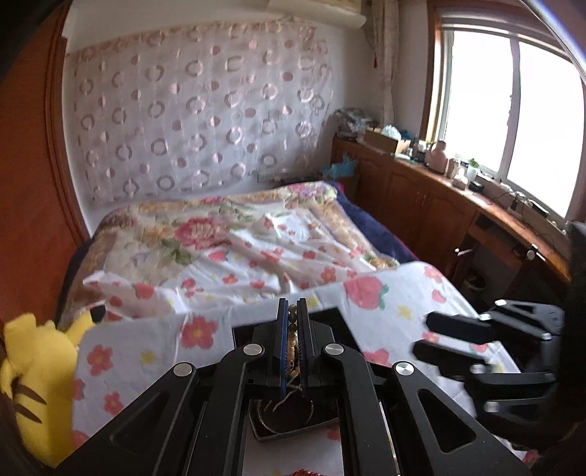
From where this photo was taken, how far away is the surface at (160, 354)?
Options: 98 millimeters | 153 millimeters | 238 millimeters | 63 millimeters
238 millimeters

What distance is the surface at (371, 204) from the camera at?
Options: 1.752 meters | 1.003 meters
1.752 meters

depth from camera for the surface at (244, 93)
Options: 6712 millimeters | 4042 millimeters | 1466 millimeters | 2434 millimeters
1466 millimeters

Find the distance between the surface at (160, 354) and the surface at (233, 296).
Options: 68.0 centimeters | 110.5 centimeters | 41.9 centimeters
41.9 centimeters

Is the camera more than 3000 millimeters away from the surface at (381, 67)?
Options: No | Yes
No

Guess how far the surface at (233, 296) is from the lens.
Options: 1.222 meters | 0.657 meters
0.657 meters

